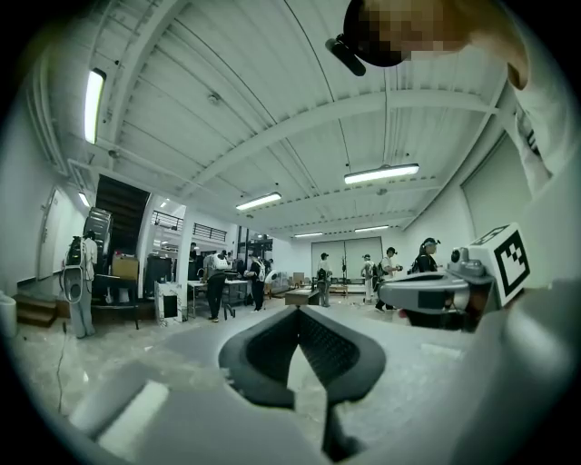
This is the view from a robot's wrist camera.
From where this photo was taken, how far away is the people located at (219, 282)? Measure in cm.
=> about 265.6 cm
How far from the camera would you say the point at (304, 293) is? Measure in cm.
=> about 233.9 cm
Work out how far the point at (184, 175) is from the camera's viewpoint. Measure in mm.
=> about 2133 mm
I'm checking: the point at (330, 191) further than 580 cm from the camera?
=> no
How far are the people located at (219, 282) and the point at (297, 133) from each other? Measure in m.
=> about 3.095 m
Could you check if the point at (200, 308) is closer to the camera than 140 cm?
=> no
